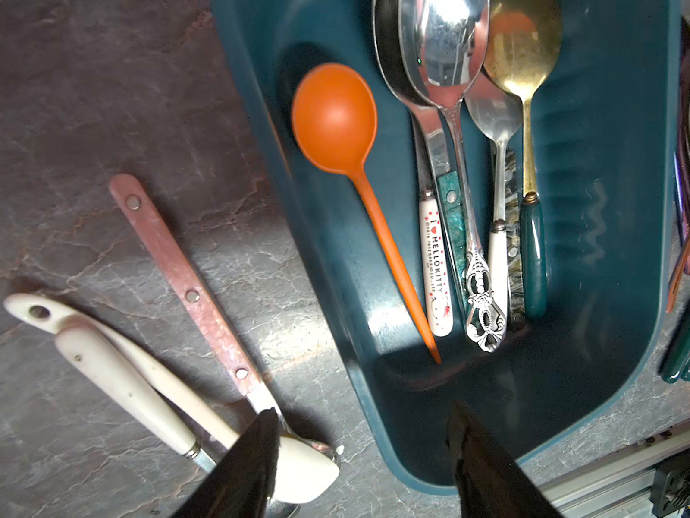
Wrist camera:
**How far forward until the jaws are level with the orange spoon?**
0.084 metres

**Identify whether the orange spoon is left or right of the gripper in the image.**
left

**Tell me whether the orange spoon is above or below the gripper axis in the wrist view, and how far.**
0.085 metres up

